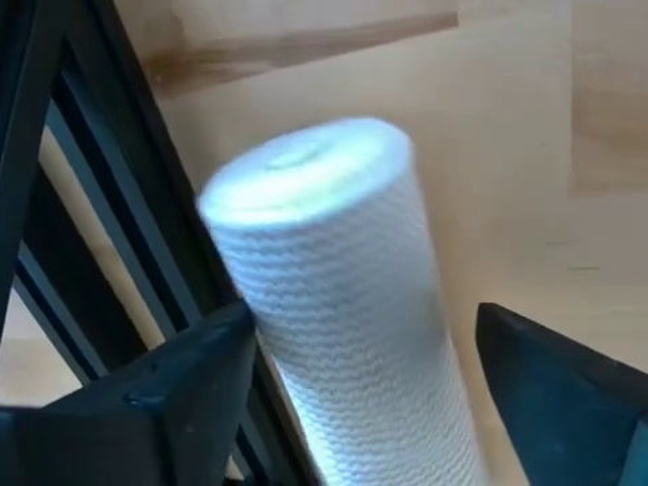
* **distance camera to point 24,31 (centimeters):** 9
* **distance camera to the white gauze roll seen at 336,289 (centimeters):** 9
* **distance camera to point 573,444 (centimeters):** 7
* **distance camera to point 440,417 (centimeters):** 10
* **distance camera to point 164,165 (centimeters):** 12
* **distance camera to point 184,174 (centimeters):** 12
